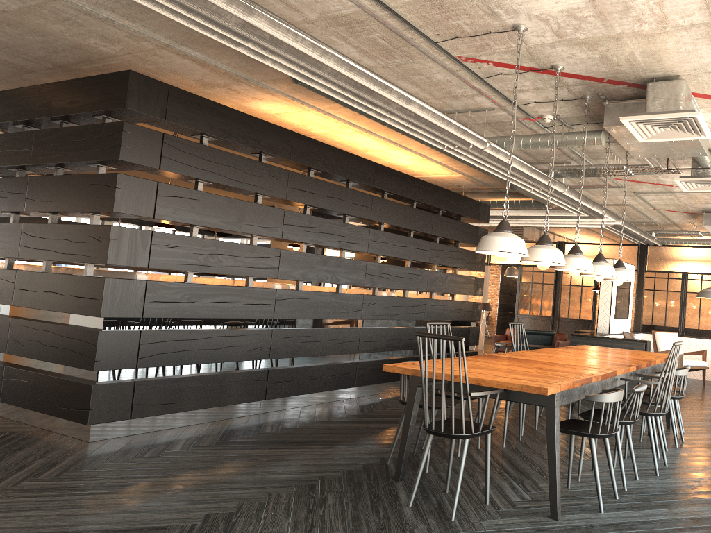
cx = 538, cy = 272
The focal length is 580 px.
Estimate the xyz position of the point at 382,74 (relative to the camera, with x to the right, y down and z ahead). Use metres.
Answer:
(-1.34, -1.69, 4.94)

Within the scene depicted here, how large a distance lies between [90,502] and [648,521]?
3105mm

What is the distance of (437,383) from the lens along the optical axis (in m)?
3.65

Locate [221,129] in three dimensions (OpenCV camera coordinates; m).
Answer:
(-2.72, -1.22, 4.95)

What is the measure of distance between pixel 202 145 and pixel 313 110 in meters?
1.49

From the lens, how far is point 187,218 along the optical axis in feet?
15.5

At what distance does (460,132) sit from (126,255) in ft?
9.06

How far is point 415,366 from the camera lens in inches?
147

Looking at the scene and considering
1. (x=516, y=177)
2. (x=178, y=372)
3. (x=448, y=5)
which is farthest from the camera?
(x=516, y=177)

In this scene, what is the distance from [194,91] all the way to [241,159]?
1.28 m

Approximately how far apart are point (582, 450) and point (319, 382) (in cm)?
327

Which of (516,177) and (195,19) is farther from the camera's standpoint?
(516,177)

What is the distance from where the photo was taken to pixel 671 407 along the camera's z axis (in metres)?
5.49

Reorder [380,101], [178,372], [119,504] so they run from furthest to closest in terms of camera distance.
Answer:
[178,372] → [380,101] → [119,504]

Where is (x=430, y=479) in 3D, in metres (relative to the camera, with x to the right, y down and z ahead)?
(-0.73, 1.41, 3.94)

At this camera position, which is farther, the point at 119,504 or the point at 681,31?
the point at 681,31

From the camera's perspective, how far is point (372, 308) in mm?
6802

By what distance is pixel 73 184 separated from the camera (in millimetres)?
4451

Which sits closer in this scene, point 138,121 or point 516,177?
point 138,121

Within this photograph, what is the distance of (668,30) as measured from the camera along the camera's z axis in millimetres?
3786

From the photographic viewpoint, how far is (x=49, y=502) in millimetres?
3067

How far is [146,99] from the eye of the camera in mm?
4385

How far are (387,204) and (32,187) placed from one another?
321 cm
